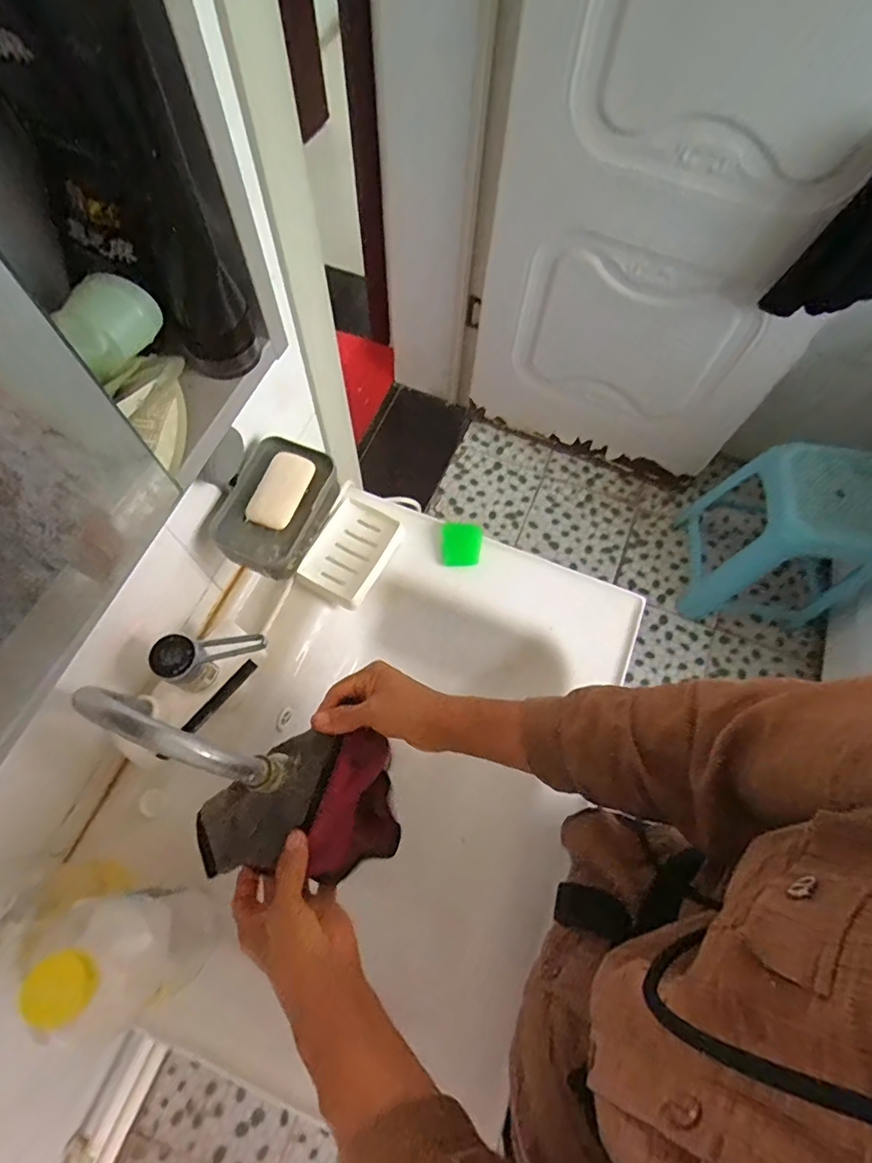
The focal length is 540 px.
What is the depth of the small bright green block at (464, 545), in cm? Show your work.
Endpoints: (461, 523), (461, 567)
True size ≈ 5.7 cm
Size in pixels = 567 - 523 = 44 px
Depth = focal length × true size / size in pixels = 540 × 5.7 / 44 = 70.0 cm
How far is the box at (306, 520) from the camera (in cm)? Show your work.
Endpoints: (307, 447), (244, 567)
True size ≈ 14.3 cm
Size in pixels = √((307 - 244)² + (567 - 447)²) = 136 px
Depth = focal length × true size / size in pixels = 540 × 14.3 / 136 = 56.8 cm
